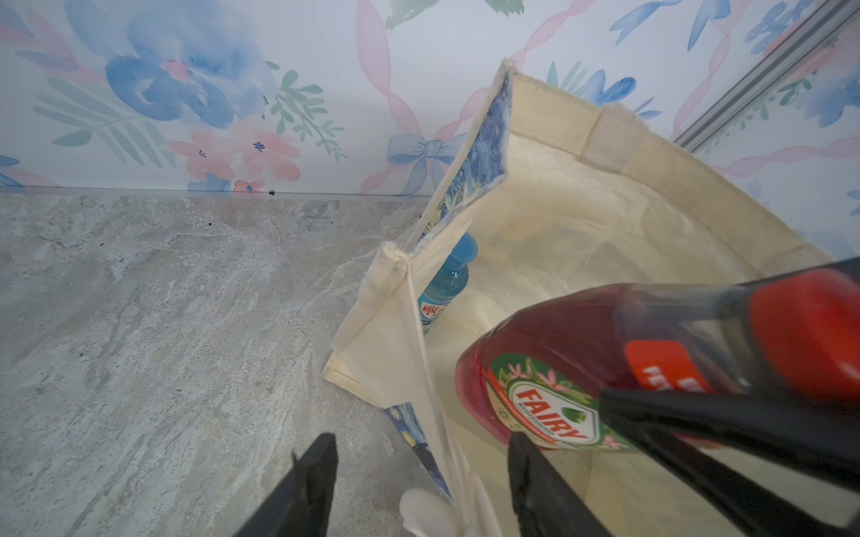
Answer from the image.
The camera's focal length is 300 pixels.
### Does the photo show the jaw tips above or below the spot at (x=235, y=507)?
above

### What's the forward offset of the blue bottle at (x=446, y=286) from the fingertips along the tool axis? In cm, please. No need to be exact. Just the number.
18

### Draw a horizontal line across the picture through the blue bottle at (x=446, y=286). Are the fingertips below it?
yes

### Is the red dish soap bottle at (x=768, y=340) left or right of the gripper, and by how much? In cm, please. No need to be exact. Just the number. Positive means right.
9

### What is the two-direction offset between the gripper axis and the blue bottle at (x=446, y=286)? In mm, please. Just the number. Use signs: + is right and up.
[21, -48]

